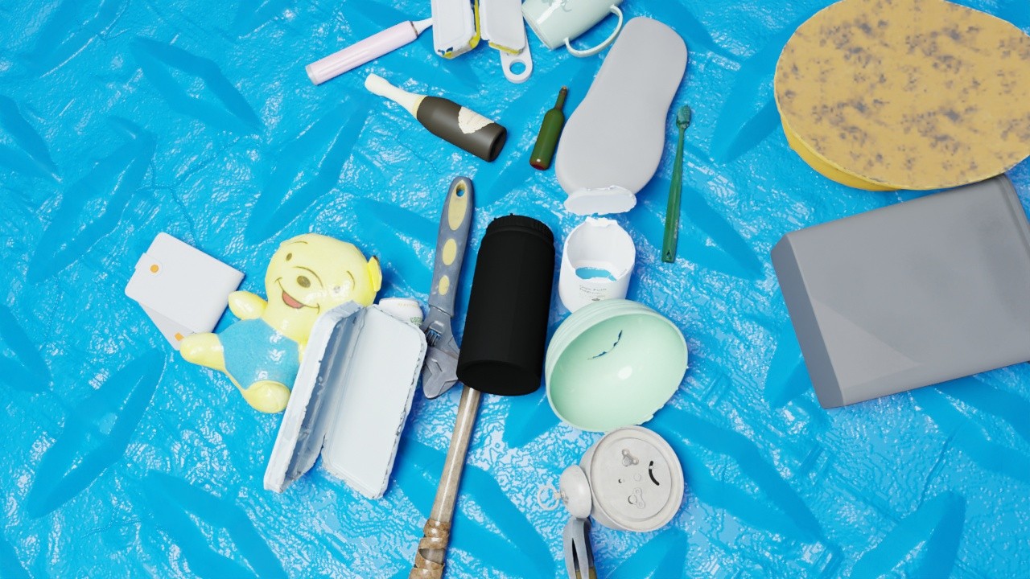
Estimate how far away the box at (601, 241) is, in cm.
76.8
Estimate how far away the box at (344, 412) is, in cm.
76.5
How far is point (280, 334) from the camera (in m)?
0.79
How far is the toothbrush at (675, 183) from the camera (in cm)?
84.7
